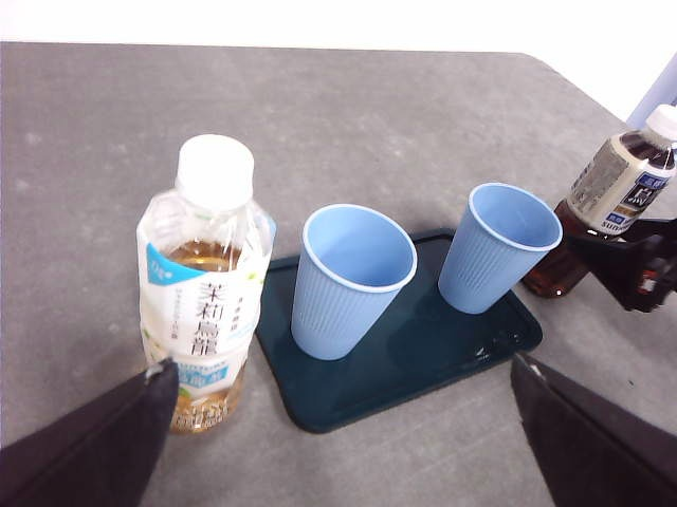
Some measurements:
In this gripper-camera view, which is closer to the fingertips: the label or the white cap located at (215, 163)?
white cap
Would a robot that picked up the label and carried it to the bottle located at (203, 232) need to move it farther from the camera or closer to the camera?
closer
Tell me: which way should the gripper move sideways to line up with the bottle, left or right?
left
